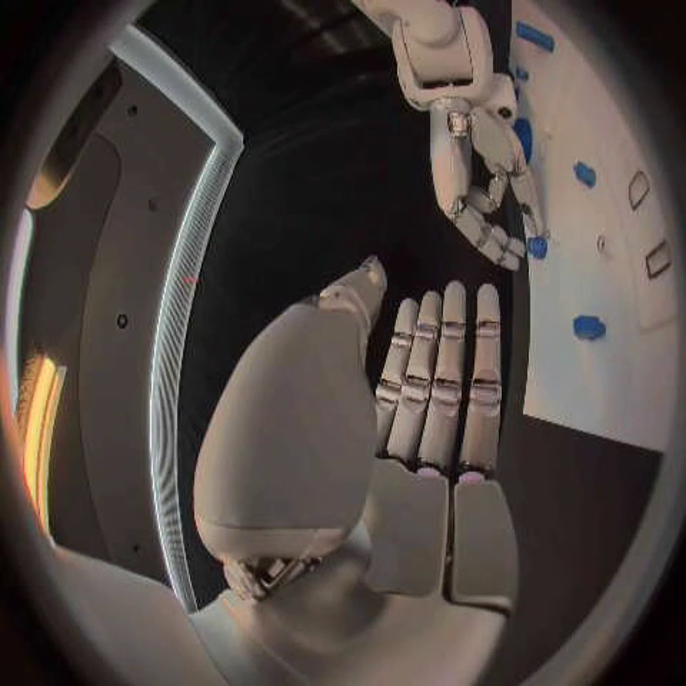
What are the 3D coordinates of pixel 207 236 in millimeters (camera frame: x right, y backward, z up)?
(-934, -1037, 576)

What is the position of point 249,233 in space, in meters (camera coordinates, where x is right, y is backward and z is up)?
(-0.504, -0.876, 0.456)

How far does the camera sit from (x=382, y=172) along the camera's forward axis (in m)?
0.658

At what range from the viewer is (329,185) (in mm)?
748

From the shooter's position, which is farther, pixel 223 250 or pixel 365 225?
pixel 223 250

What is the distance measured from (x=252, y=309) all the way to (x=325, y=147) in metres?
0.765

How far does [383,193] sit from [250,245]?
2.139 ft

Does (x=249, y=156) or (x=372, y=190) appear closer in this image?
(x=372, y=190)

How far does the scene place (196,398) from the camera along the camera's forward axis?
32.16 inches

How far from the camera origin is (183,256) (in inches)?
36.11

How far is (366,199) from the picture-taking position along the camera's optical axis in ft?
2.157

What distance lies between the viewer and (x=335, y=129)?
832 millimetres

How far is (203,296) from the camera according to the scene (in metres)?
0.931

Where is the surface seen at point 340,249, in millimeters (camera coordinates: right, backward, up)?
(-19, -652, 264)

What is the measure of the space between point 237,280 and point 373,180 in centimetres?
70.5

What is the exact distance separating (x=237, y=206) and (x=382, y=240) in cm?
98.4

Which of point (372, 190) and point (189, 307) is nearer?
point (372, 190)

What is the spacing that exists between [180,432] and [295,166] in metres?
1.382

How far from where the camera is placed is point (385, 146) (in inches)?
26.86

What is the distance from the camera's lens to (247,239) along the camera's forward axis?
86.9 centimetres

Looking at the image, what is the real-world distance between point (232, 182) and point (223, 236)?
0.495 metres
